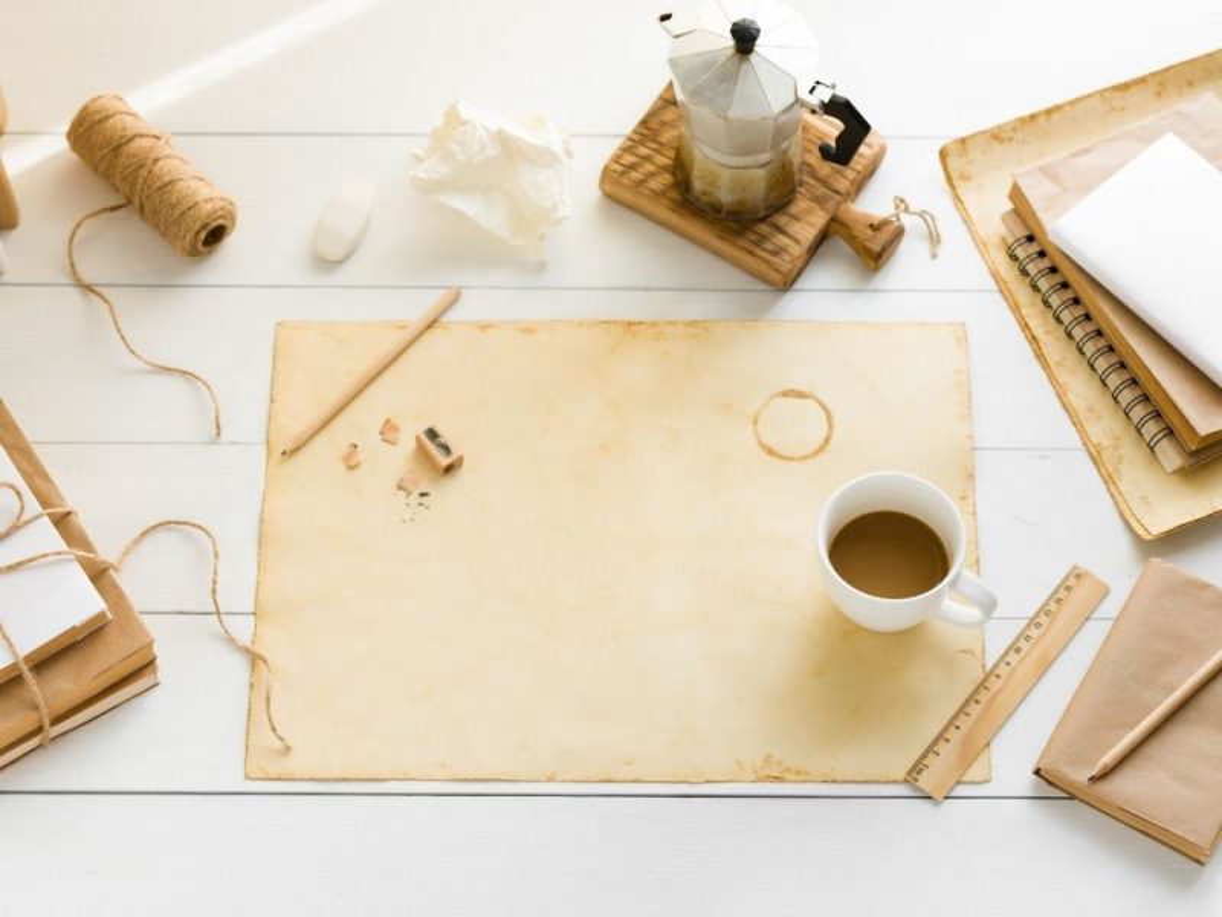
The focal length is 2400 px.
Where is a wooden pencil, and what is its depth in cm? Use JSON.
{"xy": [371, 372], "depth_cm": 144.9}
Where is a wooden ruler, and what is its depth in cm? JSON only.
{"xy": [1005, 683], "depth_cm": 137.8}
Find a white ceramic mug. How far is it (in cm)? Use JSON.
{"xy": [931, 515], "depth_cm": 135.7}
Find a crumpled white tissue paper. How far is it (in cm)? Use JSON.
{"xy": [498, 171], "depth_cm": 148.7}
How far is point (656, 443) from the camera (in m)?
1.439
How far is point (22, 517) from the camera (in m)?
1.363
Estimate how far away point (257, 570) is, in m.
1.407
